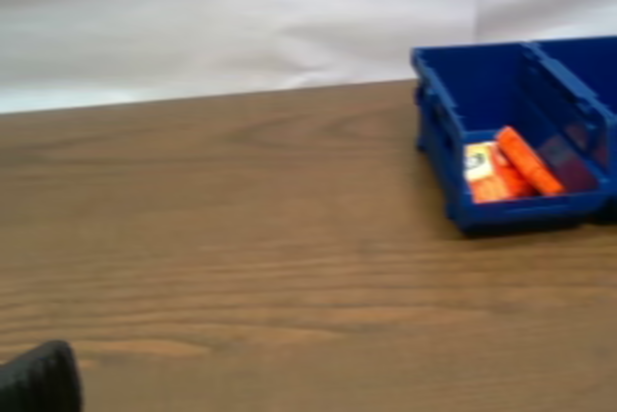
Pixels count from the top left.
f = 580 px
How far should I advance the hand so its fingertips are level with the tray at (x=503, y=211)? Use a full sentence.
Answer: The forward distance from the fingertips along the gripper's axis to the tray at (x=503, y=211) is 25.6 cm.
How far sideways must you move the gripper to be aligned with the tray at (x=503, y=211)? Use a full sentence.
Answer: To line the gripper up with the tray at (x=503, y=211), it needs to move 8.5 cm right.
